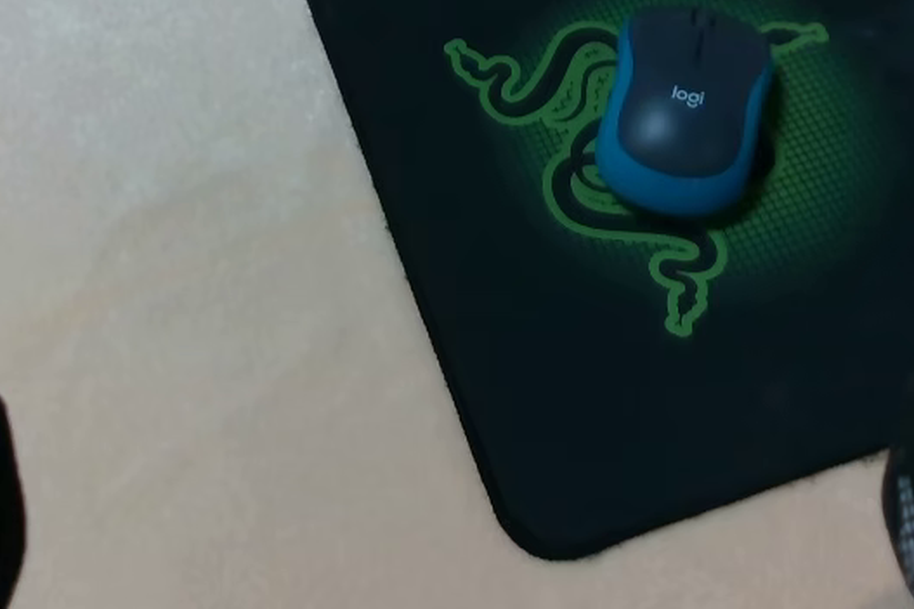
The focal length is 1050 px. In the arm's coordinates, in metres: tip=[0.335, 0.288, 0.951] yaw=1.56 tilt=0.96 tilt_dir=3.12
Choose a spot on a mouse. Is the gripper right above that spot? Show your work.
Mouse: pixel (687, 108)
Spot straight below the gripper: below the image
Offset right in the image ~ 0.098 m
Offset up in the image ~ 0.181 m
Image right, in the arm's axes = (cos(yaw), sin(yaw)) = (cos(1.56), sin(1.56)) = (0.011, 1.000)
Image up, in the arm's axes = (-sin(yaw), cos(yaw)) = (-1.000, 0.011)
Move = offset right * image right + offset up * image up = 0.098 * (0.011, 1.000) + 0.181 * (-1.000, 0.011) = (-0.180, 0.100) m
Target = tip + move = (0.335, 0.288) + (-0.180, 0.100) = (0.155, 0.388) m
Distance to move = sqrt((-0.180)**2 + 0.100**2) = 0.206 m
Lined up (within 0.02 m)? 0.206 >= 0.02, so no
